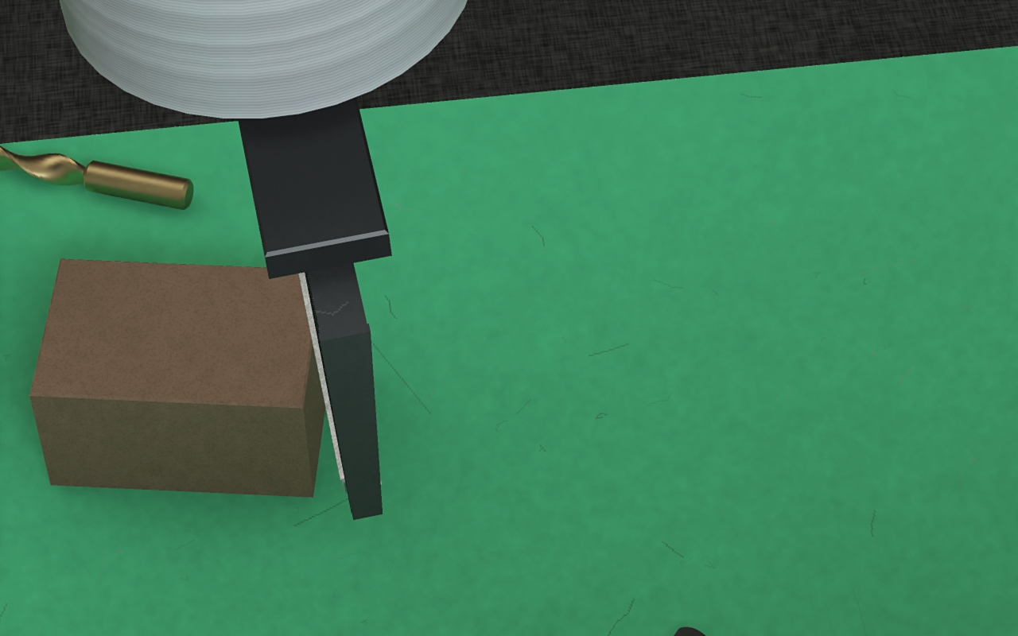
[request] Give the depth of the box at (x=178, y=380) relative to the camera.
[reply] 894 mm
[request] Estimate depth: point (x=51, y=443).
[reply] 911 mm
[request] Give the depth of point (x=822, y=14) relative to the camera.
[reply] 2264 mm
[request] In this picture, how far from the camera is point (x=56, y=350)?
[reply] 903 mm
[request] The box at (x=178, y=380) is how far from point (x=226, y=457)?
[reply] 34 mm
[request] does point (x=226, y=457) exceed 400 mm in distance from the camera
Return a boolean.
[reply] True
